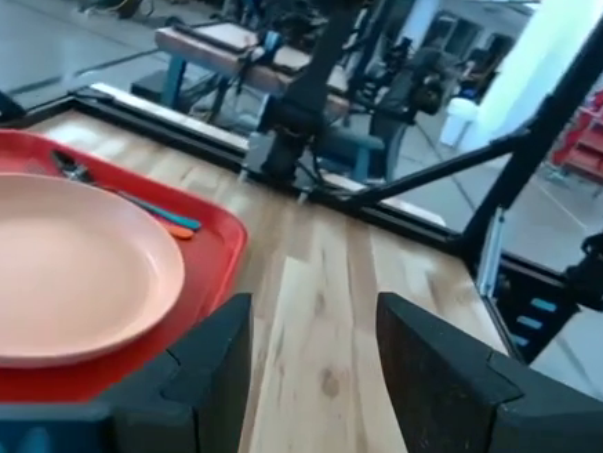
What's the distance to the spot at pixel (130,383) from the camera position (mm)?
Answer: 61
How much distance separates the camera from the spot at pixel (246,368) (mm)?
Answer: 93
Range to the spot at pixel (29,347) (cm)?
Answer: 32.3
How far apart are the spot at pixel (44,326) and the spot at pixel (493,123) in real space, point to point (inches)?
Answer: 201.1
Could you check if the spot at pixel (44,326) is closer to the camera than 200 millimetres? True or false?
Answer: false
